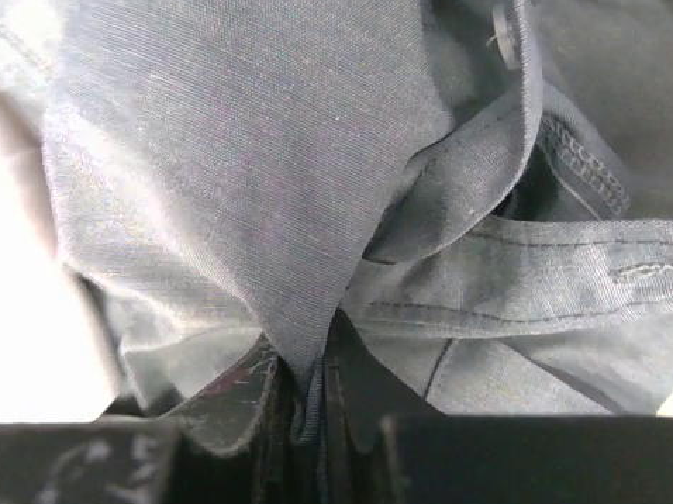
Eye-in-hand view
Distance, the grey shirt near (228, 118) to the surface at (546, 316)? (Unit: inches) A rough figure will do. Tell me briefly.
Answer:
The distance is about 3 inches.
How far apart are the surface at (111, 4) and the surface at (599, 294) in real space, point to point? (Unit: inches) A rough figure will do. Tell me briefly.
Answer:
Around 5 inches, point to point.
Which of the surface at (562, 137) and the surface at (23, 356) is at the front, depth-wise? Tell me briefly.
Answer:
The surface at (562, 137) is the nearer one.
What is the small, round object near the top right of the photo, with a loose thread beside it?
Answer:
It is a button.
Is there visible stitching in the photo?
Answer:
Yes, stitching is visible in the photo.
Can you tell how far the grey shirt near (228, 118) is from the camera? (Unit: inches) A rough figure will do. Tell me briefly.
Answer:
4 inches.
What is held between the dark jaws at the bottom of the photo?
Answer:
A bunched fold of grey fabric is held between the jaws.
